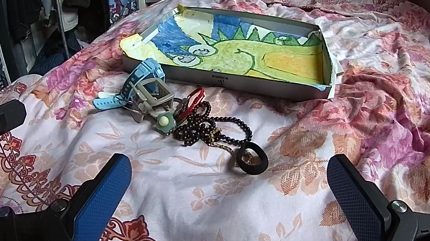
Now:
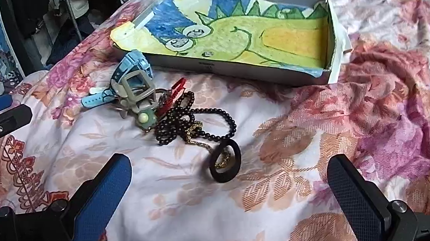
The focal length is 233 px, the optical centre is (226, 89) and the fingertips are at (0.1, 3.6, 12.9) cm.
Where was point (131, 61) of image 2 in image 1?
[147, 68]
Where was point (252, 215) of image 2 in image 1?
[290, 199]
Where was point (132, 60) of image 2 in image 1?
[148, 67]
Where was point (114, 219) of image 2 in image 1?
[153, 211]
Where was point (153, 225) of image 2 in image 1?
[198, 214]
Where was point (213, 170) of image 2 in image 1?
[243, 165]
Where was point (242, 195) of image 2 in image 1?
[280, 181]
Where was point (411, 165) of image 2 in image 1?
[407, 156]
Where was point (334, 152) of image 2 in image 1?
[345, 148]
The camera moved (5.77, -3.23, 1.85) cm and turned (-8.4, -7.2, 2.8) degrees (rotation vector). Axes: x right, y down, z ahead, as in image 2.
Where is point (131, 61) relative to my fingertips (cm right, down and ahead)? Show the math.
In image 1: (147, 68)
Lens distortion: too large to triangulate
Depth: about 29.9 cm
Right of the camera: about -13.1 cm
Down from the camera: about -3.9 cm
Offset = (right, down, depth) - fingertips = (-13.1, -3.9, 29.9) - (0.1, 3.6, 12.9) = (-13.2, -7.5, 17.0) cm
Between the fingers? no
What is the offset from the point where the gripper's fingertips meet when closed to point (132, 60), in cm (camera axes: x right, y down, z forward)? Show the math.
In image 1: (148, 67)
Lens distortion: too large to triangulate
Depth: about 30.0 cm
Right of the camera: about -13.0 cm
Down from the camera: about -4.1 cm
Offset = (right, down, depth) - fingertips = (-13.0, -4.1, 30.0) - (0.1, 3.6, 12.9) = (-13.1, -7.7, 17.1) cm
Between the fingers? no
